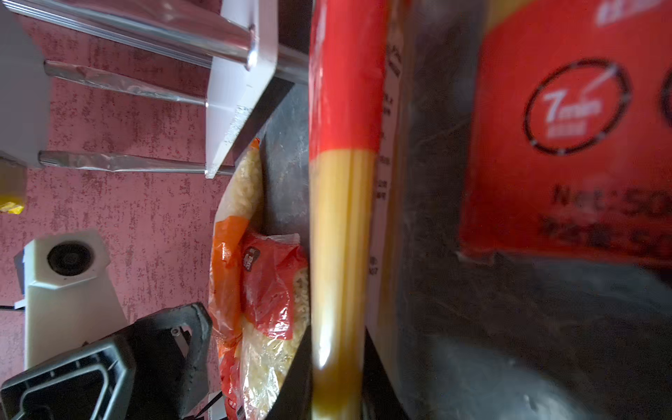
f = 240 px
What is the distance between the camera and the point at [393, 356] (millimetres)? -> 141 millimetres
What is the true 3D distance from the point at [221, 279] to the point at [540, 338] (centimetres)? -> 29.8 centimetres
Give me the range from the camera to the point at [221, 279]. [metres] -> 0.291 metres
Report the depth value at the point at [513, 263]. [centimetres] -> 9.1 centimetres
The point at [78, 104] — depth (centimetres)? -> 53.4 centimetres
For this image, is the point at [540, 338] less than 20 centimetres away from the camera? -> yes
